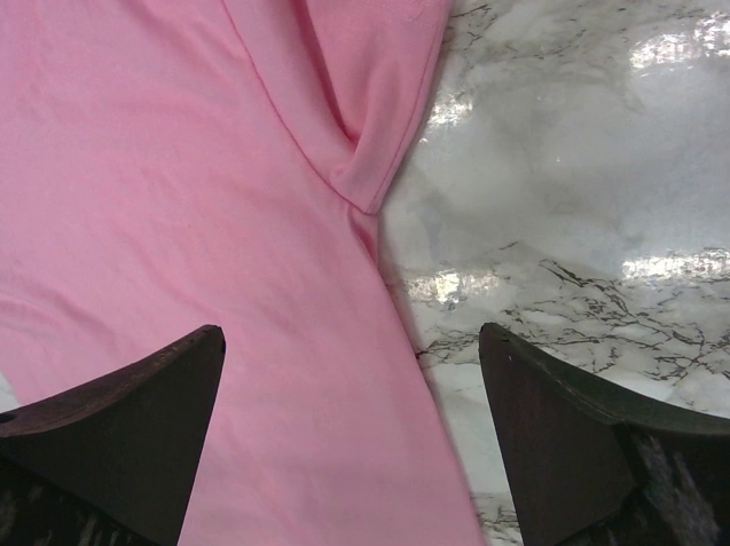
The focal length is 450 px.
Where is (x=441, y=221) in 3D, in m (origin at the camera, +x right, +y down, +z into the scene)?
(0.036, -0.024, 0.209)

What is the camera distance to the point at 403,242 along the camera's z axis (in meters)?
0.219

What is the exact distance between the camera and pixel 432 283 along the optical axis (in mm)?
222

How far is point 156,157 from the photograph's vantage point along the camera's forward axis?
0.858 ft

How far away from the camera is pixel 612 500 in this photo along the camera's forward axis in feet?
0.225

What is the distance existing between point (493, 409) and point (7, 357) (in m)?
0.494

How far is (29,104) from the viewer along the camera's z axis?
0.291 m

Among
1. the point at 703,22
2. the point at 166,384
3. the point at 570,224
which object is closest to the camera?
the point at 166,384

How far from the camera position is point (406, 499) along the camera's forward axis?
0.284 metres

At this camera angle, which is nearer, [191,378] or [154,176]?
[191,378]

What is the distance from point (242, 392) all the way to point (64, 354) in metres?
0.195

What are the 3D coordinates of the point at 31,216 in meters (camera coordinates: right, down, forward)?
(-0.249, -0.042, 0.334)

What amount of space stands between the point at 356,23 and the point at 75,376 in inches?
15.09

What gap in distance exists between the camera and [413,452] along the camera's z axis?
26.6 cm

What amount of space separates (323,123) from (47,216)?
0.803 ft

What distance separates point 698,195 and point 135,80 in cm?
27.5

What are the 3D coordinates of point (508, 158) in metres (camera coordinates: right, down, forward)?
(0.060, -0.048, 0.187)

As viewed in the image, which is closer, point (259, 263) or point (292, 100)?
point (292, 100)

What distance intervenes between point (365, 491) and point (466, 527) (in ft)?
0.223

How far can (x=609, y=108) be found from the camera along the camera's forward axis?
0.166m

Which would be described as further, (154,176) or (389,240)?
(154,176)

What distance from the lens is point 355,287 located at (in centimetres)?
23.5

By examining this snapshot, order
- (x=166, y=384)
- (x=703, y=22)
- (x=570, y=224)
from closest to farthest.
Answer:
(x=166, y=384), (x=703, y=22), (x=570, y=224)
